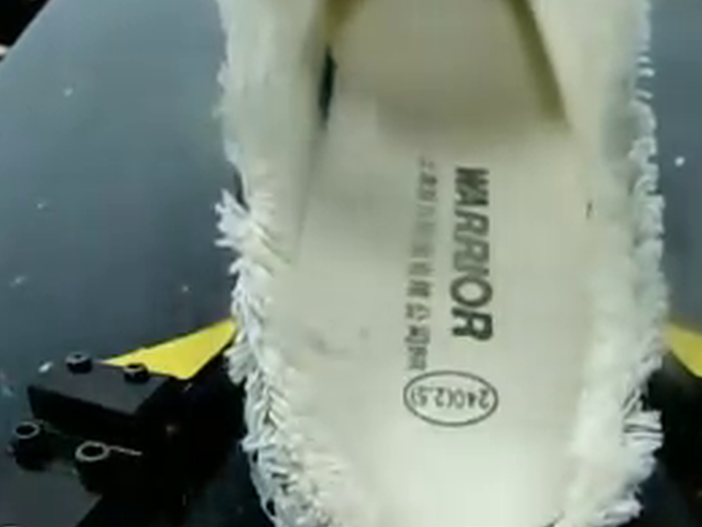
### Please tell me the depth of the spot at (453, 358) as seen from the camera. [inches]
Approximately 4.4 inches.

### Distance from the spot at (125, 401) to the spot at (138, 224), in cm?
approx 10.0 centimeters

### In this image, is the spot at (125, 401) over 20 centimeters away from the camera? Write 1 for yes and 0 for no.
0

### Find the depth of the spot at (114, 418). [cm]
7.7 centimeters, roughly.

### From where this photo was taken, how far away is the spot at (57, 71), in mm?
234 millimeters, roughly.

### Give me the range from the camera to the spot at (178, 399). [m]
About 0.087 meters from the camera.

